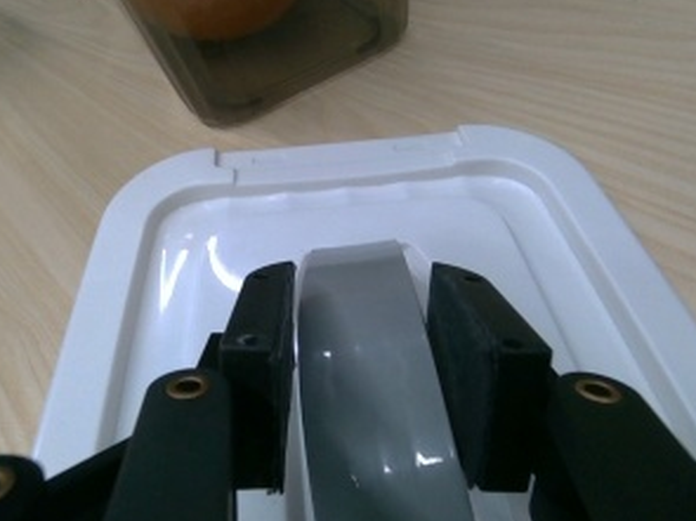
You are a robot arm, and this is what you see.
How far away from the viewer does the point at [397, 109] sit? Approx. 24.3 centimeters
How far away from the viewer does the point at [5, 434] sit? Approx. 17.3 centimeters
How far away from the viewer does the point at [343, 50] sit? Approx. 25.8 centimeters
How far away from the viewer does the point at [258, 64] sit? Approx. 24.0 centimeters
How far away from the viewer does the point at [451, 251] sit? Approx. 15.7 centimeters
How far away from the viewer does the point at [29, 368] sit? Approx. 18.9 centimeters
